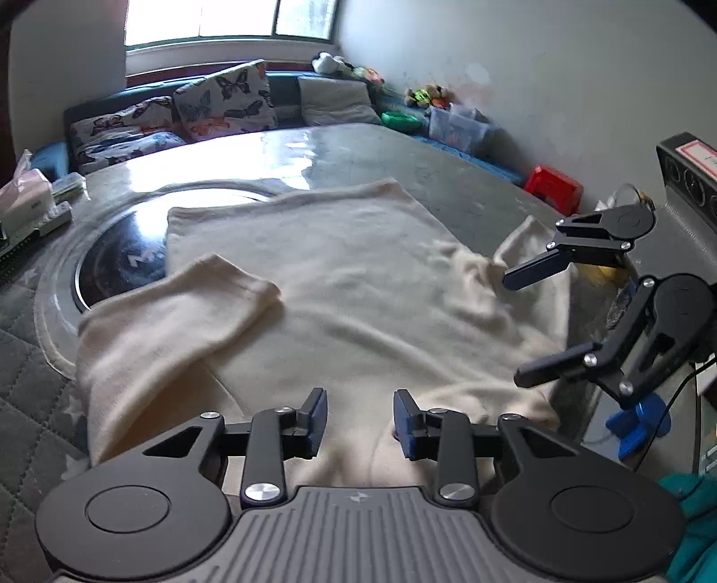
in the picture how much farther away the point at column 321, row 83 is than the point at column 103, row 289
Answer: Around 169cm.
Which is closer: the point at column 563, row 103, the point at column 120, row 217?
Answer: The point at column 120, row 217.
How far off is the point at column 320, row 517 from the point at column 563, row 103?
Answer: Around 233cm.
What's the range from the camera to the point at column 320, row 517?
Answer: Around 5cm.
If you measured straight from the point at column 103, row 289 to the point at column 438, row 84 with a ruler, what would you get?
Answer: Around 265cm.
